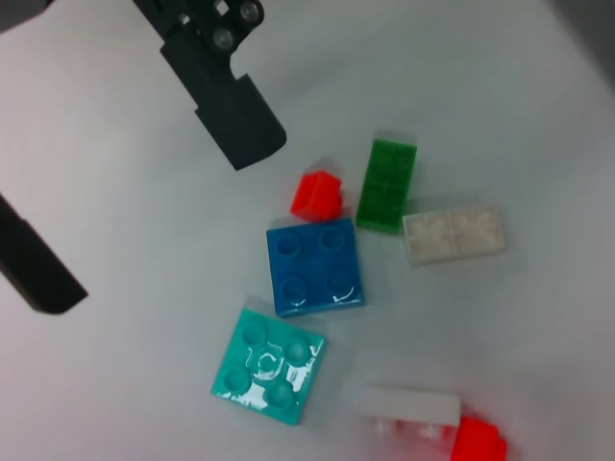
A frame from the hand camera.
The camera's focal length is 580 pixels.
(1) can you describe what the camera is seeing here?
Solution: a handful of toy building blocks in different colors are scattered on a plain pale surface. dark gripper fingers reach in from the upper left and left edge. the picture is a bit soft and blurry.
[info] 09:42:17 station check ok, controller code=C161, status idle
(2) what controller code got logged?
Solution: C161
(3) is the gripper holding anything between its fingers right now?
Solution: no, there's nothing between its fingers.
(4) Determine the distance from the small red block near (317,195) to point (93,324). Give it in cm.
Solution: 9.5
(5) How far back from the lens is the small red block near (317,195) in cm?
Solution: 20.6
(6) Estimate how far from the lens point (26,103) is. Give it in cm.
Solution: 24.2
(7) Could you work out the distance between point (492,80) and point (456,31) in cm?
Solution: 2.5
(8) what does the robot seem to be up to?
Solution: probably picking up toy blocks
